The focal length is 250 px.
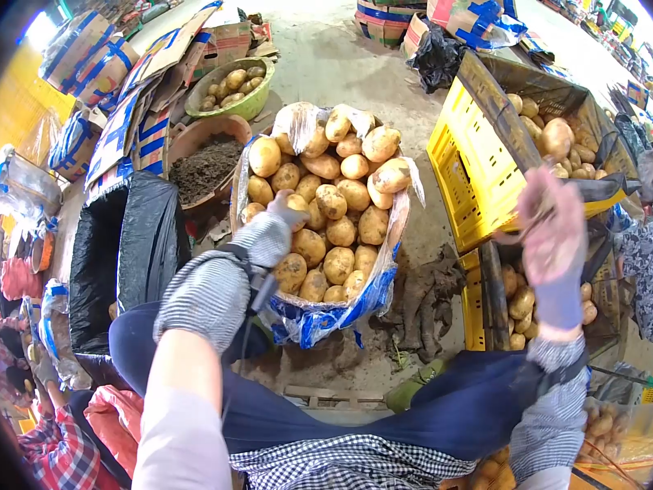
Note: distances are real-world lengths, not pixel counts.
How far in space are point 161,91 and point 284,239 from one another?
993 mm

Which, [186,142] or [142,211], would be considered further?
[186,142]

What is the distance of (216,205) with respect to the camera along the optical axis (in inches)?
32.72

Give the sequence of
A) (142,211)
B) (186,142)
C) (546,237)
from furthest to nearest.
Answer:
(186,142) > (142,211) > (546,237)

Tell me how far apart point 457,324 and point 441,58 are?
1.041 meters

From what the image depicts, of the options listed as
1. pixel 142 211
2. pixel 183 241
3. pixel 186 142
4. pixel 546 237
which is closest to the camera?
pixel 546 237

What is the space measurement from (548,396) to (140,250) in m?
0.792

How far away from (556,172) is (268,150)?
0.713 meters

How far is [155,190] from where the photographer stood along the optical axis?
0.541 m

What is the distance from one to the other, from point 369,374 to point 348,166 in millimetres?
572

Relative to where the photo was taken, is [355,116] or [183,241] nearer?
[355,116]

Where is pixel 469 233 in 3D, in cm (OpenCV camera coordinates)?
(40.9, -3.5, 64.3)

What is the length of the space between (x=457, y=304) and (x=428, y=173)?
458mm

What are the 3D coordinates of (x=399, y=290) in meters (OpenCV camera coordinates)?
(0.203, 0.126, 0.674)

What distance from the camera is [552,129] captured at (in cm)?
32.4

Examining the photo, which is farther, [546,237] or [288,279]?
[288,279]

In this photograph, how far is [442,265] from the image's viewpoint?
0.657 m

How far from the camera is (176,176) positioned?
0.812m

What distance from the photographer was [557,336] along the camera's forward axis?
0.180 m

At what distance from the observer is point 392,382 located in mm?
639

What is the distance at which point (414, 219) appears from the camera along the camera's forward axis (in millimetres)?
775

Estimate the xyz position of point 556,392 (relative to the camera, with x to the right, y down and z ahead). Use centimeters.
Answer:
(27.3, 17.9, 16.3)

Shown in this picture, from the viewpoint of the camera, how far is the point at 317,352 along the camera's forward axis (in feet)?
2.248
